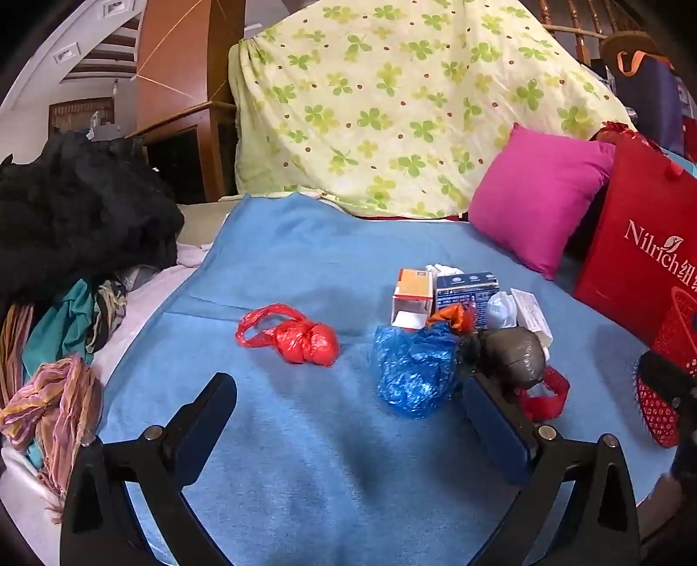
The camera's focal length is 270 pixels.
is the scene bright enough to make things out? yes, it's well lit
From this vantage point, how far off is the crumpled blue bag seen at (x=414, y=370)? 20.7 cm
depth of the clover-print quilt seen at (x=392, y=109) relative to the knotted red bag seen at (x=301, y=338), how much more 53.2 cm
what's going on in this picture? a gripper's dark jaws are over a blue cloth with small boxes and plastic bags on it, with clothes, a pillow and a patterned cloth around the edges.
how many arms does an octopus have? eight
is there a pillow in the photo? yes, a bright pink one
